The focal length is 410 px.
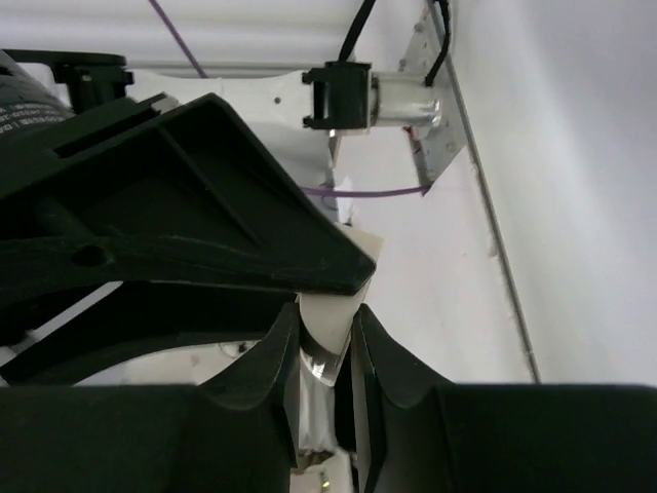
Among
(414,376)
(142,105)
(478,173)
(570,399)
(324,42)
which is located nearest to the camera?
(570,399)

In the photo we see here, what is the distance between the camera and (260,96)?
1.456ft

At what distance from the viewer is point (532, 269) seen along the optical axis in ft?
1.169

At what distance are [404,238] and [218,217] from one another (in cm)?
52.7

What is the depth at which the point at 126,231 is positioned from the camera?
117mm

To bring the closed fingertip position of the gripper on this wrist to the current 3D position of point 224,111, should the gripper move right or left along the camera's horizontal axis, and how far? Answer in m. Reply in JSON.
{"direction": "left", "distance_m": 0.034}

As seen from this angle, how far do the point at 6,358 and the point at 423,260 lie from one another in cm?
49.2

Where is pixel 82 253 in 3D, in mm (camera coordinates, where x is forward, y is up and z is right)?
(106, 0, -67)

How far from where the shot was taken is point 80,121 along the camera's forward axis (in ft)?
0.395

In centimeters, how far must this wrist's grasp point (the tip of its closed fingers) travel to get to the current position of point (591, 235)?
23.8

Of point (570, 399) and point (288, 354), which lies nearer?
point (570, 399)

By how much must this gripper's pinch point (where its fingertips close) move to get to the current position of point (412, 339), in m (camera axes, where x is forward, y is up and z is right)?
(0.486, -0.116, 0.123)

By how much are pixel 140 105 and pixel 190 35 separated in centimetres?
78.7

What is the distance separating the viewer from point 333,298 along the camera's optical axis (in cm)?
12.9

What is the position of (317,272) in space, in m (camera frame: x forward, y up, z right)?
(0.122, -0.006, -0.006)

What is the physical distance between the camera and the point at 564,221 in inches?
12.43

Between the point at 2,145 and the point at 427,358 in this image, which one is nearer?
the point at 2,145

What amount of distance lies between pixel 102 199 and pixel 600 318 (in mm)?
317

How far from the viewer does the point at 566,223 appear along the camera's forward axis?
12.34 inches

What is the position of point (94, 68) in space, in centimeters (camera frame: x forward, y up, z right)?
(40.0, 18.4, -24.1)

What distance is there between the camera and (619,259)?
270 millimetres

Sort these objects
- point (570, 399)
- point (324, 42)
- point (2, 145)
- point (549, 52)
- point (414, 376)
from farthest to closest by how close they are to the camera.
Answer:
point (324, 42)
point (549, 52)
point (2, 145)
point (414, 376)
point (570, 399)

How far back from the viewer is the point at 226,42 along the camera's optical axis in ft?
2.670

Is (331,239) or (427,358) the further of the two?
(427,358)

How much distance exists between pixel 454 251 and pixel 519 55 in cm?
21.7

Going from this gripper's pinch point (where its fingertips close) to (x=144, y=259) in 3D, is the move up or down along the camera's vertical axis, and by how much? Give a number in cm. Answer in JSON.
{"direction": "up", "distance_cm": 1.9}

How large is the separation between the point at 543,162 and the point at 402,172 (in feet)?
0.968
